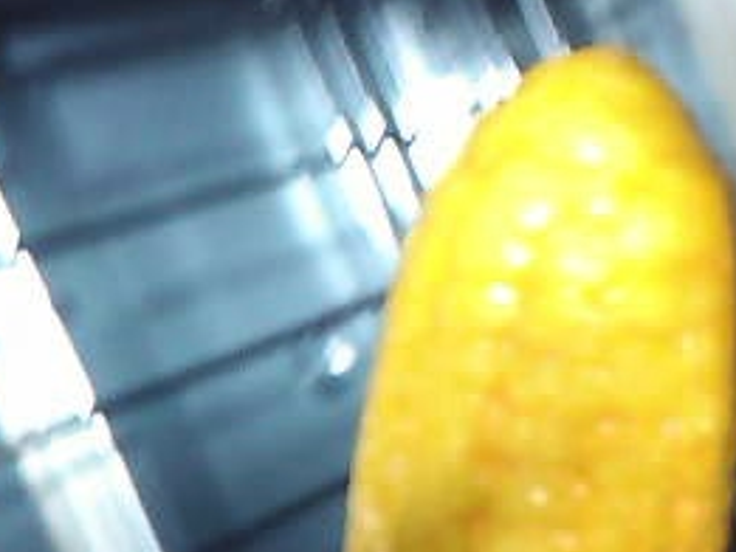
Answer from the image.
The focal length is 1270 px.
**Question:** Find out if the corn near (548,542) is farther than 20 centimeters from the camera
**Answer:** nope

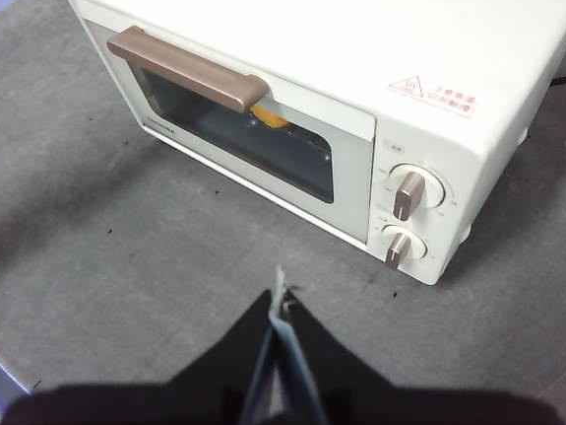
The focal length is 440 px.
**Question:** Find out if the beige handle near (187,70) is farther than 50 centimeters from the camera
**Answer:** nope

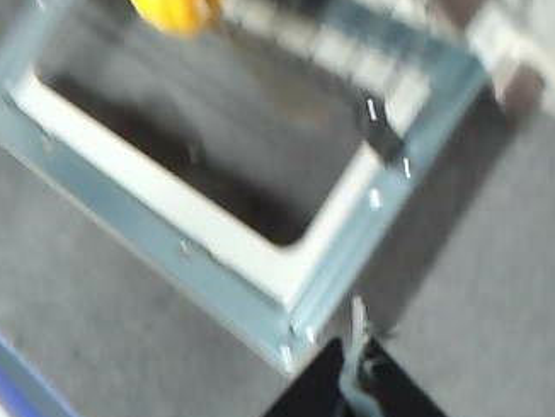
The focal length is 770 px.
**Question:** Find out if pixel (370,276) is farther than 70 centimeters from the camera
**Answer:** nope

